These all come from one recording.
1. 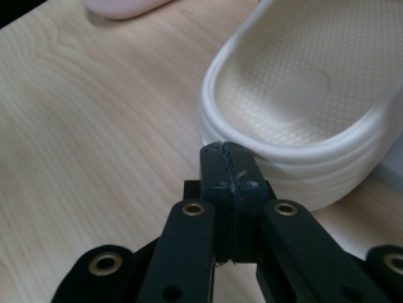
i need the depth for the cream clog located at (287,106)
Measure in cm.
About 14.8 centimeters.

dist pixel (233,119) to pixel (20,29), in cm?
About 29.1 centimeters.

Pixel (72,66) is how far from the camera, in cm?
About 24.8 centimeters.

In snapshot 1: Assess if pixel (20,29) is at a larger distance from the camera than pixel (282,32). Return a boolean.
True

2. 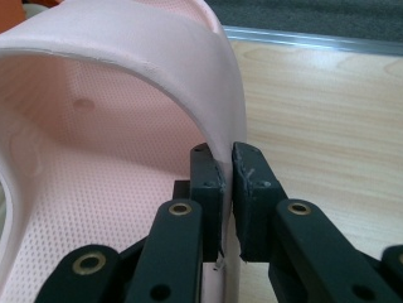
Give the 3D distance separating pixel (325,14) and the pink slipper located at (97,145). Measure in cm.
About 128.7 centimeters.

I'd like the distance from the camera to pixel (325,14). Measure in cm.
About 115.6 centimeters.

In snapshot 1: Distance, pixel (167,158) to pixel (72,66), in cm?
About 14.4 centimeters.

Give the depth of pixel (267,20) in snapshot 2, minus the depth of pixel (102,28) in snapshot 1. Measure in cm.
91.4 centimeters.

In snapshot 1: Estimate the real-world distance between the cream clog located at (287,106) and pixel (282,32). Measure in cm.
About 5.5 centimeters.

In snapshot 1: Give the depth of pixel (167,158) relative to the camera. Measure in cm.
About 17.8 centimeters.

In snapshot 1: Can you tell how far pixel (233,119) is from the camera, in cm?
About 15.0 centimeters.

